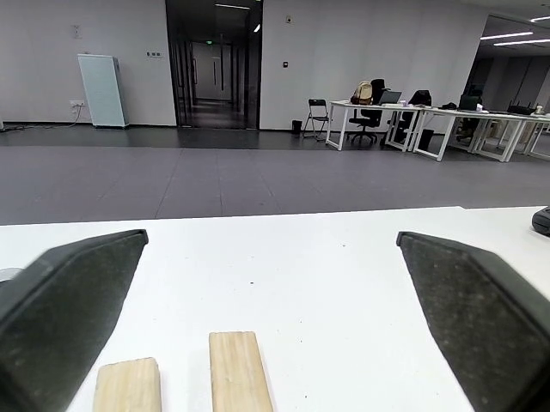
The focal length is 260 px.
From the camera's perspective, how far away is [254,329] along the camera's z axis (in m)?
0.232

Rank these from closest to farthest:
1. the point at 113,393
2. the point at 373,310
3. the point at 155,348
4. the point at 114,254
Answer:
the point at 114,254
the point at 113,393
the point at 155,348
the point at 373,310

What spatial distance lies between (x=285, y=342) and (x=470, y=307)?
18.2 cm

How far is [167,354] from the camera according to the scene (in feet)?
0.669

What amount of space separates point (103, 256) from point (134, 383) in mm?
133

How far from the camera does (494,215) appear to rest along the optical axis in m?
0.505

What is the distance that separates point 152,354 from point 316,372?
0.128m

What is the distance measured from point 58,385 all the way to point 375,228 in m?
0.423

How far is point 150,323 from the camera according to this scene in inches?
9.08

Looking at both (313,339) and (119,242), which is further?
(313,339)

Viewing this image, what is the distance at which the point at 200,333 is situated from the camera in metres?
0.225

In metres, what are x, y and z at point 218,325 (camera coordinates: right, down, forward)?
(-0.049, 0.094, 0.233)

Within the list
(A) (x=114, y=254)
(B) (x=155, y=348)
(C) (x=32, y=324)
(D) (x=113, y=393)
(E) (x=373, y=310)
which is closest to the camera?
(C) (x=32, y=324)

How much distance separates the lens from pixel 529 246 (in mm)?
403

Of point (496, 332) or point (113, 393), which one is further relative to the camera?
point (113, 393)

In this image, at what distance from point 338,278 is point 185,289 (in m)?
0.170

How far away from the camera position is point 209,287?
0.275 metres

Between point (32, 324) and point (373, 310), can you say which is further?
point (373, 310)

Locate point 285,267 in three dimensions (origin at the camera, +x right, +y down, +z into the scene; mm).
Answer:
(14, 57, 315)

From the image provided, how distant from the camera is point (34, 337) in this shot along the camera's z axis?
0.051 meters

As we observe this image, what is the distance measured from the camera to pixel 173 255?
0.322m

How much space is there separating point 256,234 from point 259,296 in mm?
124

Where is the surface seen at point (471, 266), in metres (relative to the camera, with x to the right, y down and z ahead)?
(0.048, 0.011, 0.063)
